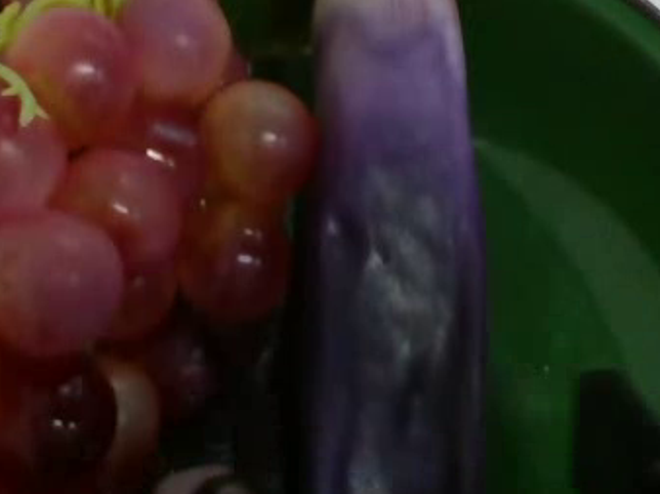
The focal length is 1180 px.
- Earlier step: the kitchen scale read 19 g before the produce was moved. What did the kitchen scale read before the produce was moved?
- 19 g
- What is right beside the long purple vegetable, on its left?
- A bunch of reddish grapes is right beside it.
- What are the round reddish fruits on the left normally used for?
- Grapes are normally eaten as a snack or made into juice or wine.
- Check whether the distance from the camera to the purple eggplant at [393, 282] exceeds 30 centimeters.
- nope
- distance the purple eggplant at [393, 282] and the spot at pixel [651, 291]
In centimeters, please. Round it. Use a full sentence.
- The segment joining the purple eggplant at [393, 282] and the spot at pixel [651, 291] has a length of 7 centimeters.
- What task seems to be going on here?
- Possibly picking up or placing produce
